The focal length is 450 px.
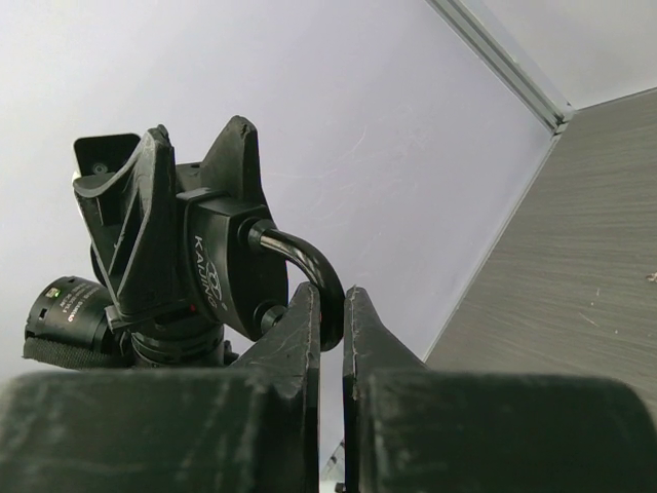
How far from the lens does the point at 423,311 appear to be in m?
0.825

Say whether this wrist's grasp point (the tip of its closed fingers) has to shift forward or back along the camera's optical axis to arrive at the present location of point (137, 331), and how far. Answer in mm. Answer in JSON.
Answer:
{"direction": "forward", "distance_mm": 82}

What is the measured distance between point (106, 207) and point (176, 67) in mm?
547

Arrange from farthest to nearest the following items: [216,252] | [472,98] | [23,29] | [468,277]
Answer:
[472,98] > [468,277] > [23,29] > [216,252]

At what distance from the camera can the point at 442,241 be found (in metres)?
0.838

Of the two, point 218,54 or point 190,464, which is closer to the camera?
point 190,464

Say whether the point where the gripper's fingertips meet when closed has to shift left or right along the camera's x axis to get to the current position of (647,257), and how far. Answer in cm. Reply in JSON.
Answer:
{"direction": "right", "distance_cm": 37.5}

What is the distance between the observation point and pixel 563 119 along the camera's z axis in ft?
2.843

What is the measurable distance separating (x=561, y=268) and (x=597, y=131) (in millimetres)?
278

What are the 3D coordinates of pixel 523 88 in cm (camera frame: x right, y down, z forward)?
(38.5, -31.2, 86.1)

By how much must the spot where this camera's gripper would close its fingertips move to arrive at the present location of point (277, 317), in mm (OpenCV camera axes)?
(-20, 8, 11)

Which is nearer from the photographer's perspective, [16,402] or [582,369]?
[16,402]

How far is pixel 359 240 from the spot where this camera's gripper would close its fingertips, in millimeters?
637

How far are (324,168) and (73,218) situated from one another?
0.386m

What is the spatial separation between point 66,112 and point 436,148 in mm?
605

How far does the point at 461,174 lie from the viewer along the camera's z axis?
84.8cm

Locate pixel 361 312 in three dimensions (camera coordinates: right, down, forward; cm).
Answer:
(0.9, 1.7, 11.7)

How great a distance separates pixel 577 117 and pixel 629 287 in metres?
0.417

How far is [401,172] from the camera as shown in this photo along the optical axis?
0.807m

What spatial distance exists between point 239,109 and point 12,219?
35.3 cm

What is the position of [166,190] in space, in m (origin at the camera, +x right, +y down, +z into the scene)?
(-0.058, -0.020, 0.162)

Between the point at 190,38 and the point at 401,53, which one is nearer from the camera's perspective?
the point at 190,38

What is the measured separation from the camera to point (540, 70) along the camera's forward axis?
0.815 meters

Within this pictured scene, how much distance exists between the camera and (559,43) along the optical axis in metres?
0.743

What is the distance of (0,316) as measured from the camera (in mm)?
607

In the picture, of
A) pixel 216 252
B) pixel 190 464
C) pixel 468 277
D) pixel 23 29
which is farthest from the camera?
pixel 468 277

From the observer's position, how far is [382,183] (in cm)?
79.4
